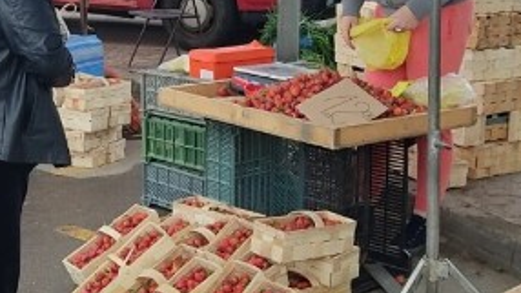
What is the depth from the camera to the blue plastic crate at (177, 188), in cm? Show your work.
Opposite edges: (142, 187), (205, 187)
Actual size across the view: about 32.0 cm
Apparent size = 205 - 142 = 63 px
Focal length: about 1210 px
Depth = focal length * actual size / apparent size = 1210 * 32.0 / 63 = 614.6 cm
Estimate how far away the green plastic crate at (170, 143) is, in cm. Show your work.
Opposite edges: (143, 142), (206, 142)
Actual size across the view: about 31.0 cm
Apparent size = 206 - 143 = 63 px
Depth = focal length * actual size / apparent size = 1210 * 31.0 / 63 = 595.4 cm
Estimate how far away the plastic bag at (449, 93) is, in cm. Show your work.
Opposite edges: (393, 94), (472, 86)
Actual size across the view: about 34.2 cm
Apparent size = sqrt((472 - 393)^2 + (94 - 86)^2) = 79 px
Depth = focal length * actual size / apparent size = 1210 * 34.2 / 79 = 523.8 cm
